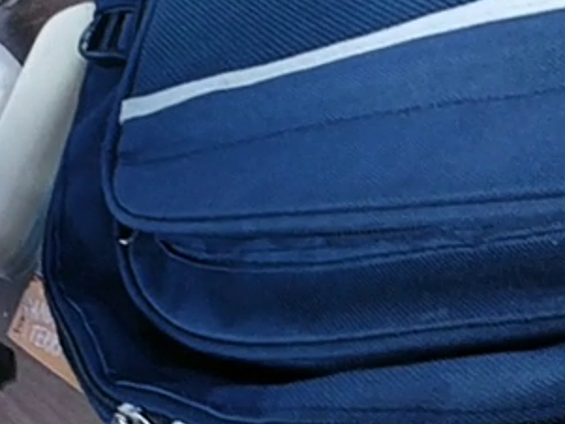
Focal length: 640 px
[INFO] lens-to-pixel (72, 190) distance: 25 cm
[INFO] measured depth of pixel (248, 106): 19 cm
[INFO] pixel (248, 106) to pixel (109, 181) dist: 6 cm
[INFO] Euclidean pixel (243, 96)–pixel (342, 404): 10 cm
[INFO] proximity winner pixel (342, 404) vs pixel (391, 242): pixel (342, 404)
